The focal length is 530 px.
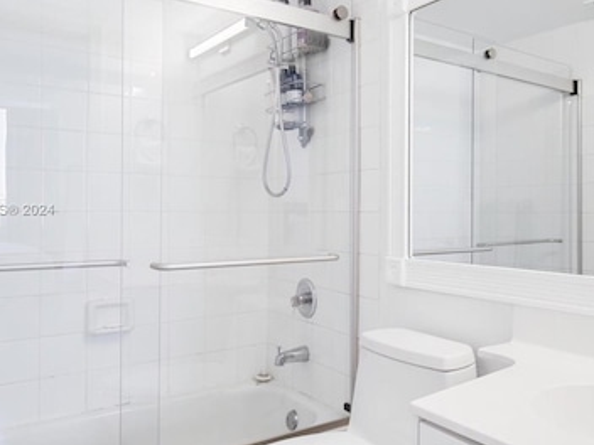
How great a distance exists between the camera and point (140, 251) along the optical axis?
2006 millimetres

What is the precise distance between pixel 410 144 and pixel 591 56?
2.43 feet

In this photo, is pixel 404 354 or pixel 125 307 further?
pixel 125 307

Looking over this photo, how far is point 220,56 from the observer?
205 centimetres

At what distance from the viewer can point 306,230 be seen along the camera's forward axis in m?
2.23

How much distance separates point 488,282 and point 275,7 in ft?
4.40

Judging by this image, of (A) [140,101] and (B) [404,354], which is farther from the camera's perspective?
(A) [140,101]

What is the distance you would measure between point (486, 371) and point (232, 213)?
111 centimetres

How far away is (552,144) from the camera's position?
1.48 meters

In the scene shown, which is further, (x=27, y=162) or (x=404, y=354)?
(x=27, y=162)

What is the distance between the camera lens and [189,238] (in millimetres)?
2027

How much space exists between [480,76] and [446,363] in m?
0.97

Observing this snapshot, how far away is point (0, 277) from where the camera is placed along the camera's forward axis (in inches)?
80.7

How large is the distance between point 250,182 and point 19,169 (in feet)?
2.53

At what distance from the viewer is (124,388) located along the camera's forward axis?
6.85 feet

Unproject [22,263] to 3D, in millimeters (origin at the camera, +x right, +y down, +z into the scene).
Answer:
(-943, 142, 2036)

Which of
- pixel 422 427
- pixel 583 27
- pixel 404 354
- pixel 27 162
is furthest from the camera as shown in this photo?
pixel 27 162

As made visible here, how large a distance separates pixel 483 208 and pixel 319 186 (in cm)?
74

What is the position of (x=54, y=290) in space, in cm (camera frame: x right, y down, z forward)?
(-88, 25, 215)

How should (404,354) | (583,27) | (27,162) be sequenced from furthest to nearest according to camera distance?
(27,162), (404,354), (583,27)

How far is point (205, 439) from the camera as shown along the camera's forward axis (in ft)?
6.58

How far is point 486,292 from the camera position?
1.61 meters

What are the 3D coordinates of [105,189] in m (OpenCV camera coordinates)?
(-0.66, -0.12, 2.01)
